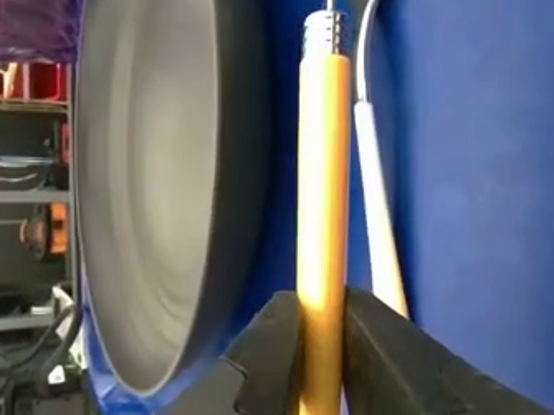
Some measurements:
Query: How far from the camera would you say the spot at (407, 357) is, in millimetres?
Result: About 74 millimetres from the camera.
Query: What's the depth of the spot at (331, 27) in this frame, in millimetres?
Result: Estimated at 93 millimetres.
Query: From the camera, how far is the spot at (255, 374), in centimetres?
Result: 6.8 centimetres or so.
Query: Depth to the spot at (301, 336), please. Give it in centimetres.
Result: 9.0 centimetres.
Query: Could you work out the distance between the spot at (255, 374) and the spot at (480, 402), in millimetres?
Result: Roughly 27 millimetres in a straight line.
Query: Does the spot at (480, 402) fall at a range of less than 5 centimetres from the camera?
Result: Nope.
